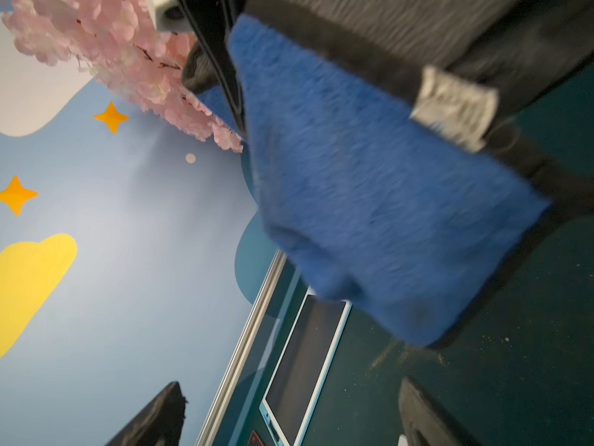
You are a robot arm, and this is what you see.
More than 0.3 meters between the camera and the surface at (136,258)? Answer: Yes
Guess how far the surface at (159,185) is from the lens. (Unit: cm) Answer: 58 centimeters
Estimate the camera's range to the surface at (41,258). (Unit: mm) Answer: 463 millimeters
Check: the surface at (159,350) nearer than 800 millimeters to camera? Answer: Yes
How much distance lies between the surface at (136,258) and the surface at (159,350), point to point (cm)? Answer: 19 centimeters
